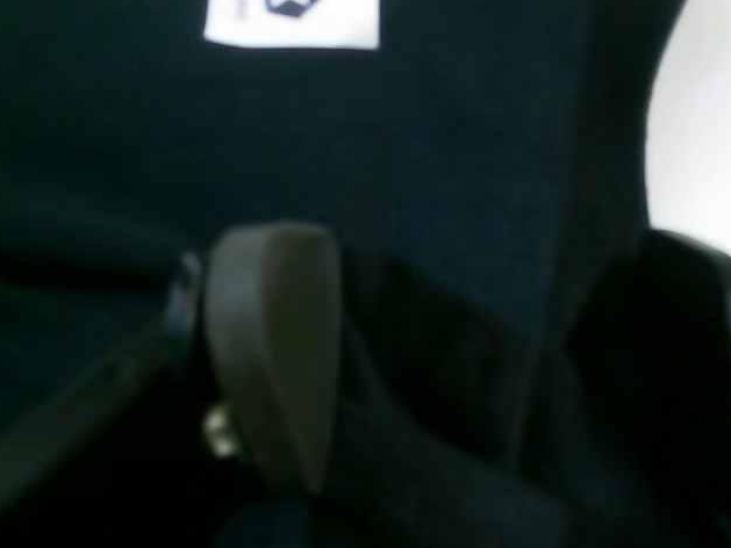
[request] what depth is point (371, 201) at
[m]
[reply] Approximately 0.114 metres
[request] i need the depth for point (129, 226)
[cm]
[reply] Approximately 12.3 centimetres
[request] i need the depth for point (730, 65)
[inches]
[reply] Approximately 4.3 inches
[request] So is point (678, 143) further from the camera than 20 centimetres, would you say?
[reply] No
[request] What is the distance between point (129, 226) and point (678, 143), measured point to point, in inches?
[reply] Approximately 3.9 inches
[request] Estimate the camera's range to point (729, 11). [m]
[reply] Approximately 0.113 metres
